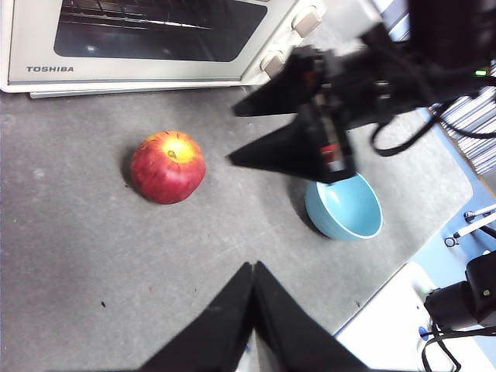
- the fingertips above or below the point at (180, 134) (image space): below
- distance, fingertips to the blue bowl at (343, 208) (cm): 43.9
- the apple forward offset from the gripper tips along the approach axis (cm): 22.1
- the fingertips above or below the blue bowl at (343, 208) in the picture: below
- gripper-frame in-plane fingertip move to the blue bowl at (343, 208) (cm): 13.6 to the right, 15.1 down
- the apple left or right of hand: left
